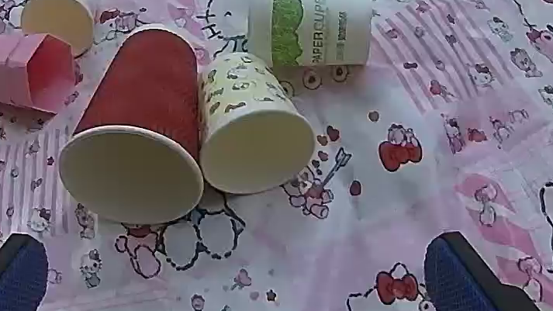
(1) Of left or right, which half of the picture lacks the red cup at column 127, row 160?
Solution: right
(2) If the small cup at column 256, row 143 were mistakenly moved to exactly where the red cup at column 127, row 160 is, would it shift to the left or right?
Solution: left
